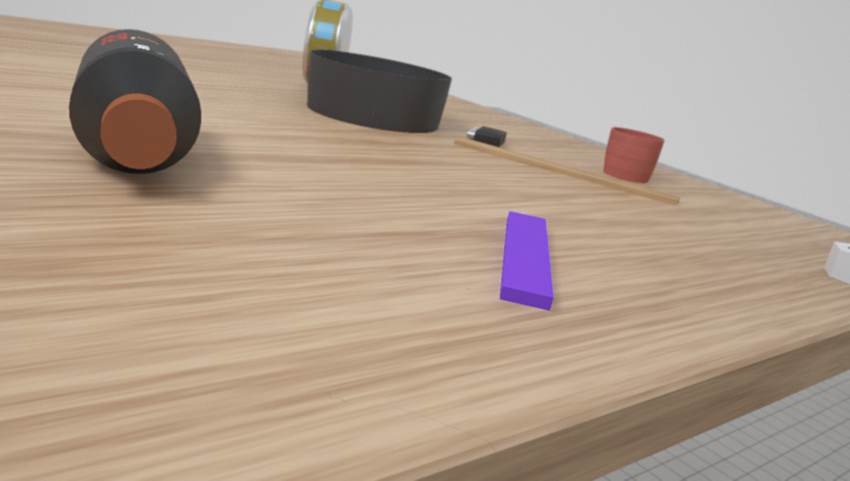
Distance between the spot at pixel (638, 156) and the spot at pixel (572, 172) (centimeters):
6.0
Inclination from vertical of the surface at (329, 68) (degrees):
3
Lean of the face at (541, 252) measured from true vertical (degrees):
90
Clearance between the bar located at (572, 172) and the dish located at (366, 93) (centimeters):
3.0
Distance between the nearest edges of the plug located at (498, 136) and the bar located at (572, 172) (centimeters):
1.3
